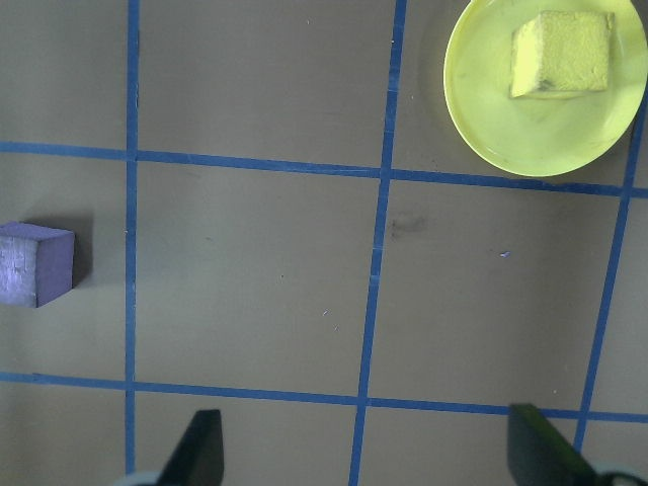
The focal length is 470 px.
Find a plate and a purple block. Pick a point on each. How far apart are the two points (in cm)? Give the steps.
Plate: pixel (530, 137), depth ≈ 44.4 cm
Purple block: pixel (36, 253), depth ≈ 41.0 cm
Difference in the image plane ≈ 46.1 cm
Depth difference = 44.4 - 41.0 = 3.4 cm
Total distance = sqrt(difference in the image plane^2 + depth difference^2) = sqrt(46.1^2 + 3.4^2) = 46.2 cm
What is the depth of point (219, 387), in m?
0.496
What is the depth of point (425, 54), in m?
0.433
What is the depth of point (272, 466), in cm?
51.4
